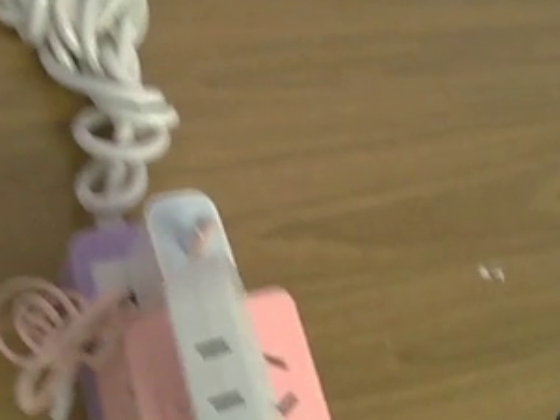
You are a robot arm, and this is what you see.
Q: Range to the spot at [555, 295]? Reply in plain English.
A: Looks like 41.5 cm.
Q: From the camera, how far is the spot at [514, 364]? Reply in plain English.
A: 38.5 cm from the camera.
Q: Guess how far the spot at [260, 249] is from the lens. Reply in plain English.
A: Looks like 35.6 cm.
Q: Q: distance between the spot at [312, 98] and the spot at [514, 364]? Reply in plain English.
A: Around 17.3 cm.
Q: What's the depth of the spot at [478, 279] in this frame? Reply in plain English.
A: I'd estimate 40.0 cm.
Q: what depth is the spot at [308, 47] at
Reply in plain English.
A: I'd estimate 42.5 cm.
Q: How far back from the lens is the spot at [312, 98]? Reply in plain English.
A: Close to 41.0 cm.
Q: Work out how far the spot at [219, 155] is from the camera's viewpoint. Reply in plain English.
A: About 37.0 cm from the camera.
